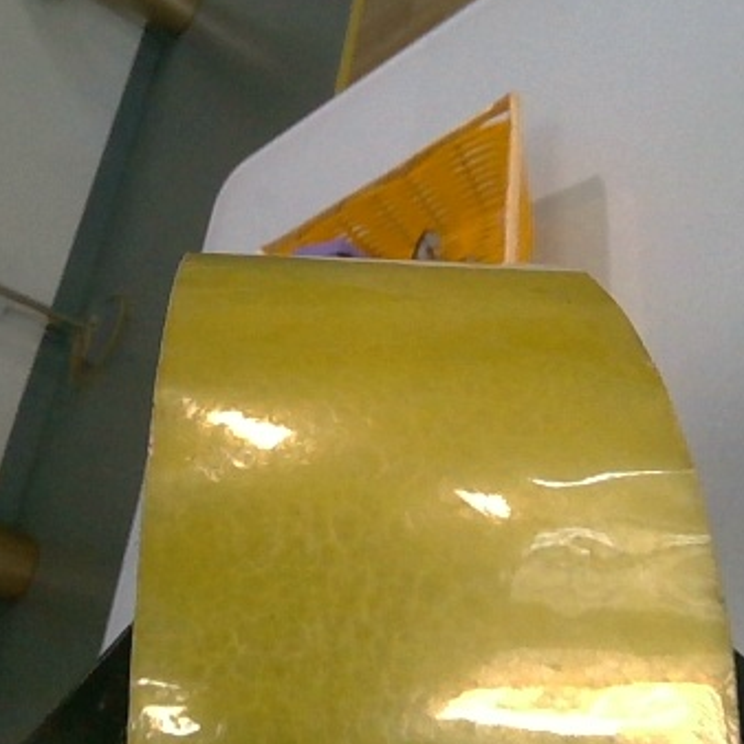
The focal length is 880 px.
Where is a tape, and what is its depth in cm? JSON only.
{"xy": [434, 687], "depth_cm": 6.8}
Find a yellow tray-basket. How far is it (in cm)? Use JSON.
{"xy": [454, 203], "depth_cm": 59.9}
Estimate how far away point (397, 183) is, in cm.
61.7
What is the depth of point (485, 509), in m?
0.073
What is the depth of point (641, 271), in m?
0.492
